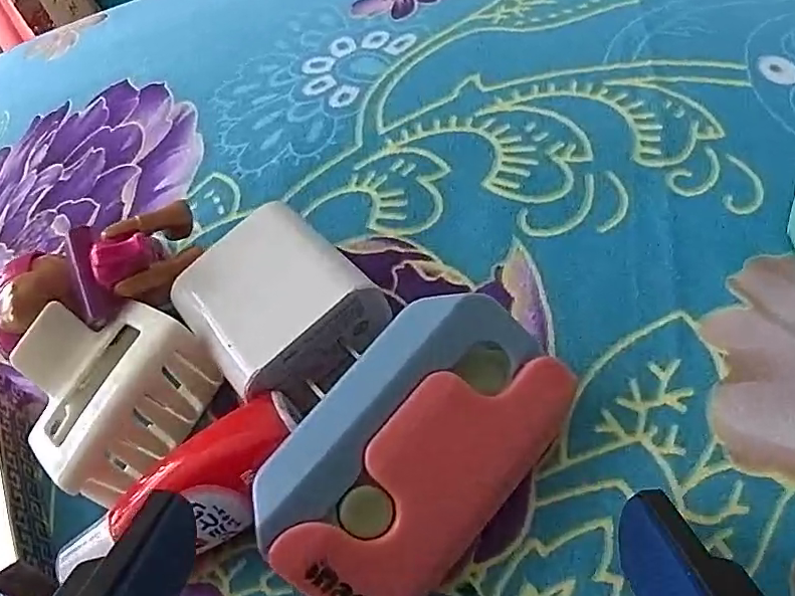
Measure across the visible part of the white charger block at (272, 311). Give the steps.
Actual size ~ 4.0 cm
Opposite edges: (220, 366), (335, 247)
Apparent size = sqrt((335 - 220)**2 + (366 - 247)**2) = 165 px
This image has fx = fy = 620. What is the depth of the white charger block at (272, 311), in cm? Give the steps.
Depth = focal length * actual size / apparent size = 620 * 4.0 / 165 = 15.0 cm
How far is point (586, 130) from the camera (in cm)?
17.8
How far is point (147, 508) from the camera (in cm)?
10.4
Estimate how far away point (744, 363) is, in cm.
13.0
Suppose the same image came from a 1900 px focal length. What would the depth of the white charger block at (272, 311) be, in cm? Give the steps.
Depth = focal length * actual size / apparent size = 1900 * 4.0 / 165 = 46.1 cm
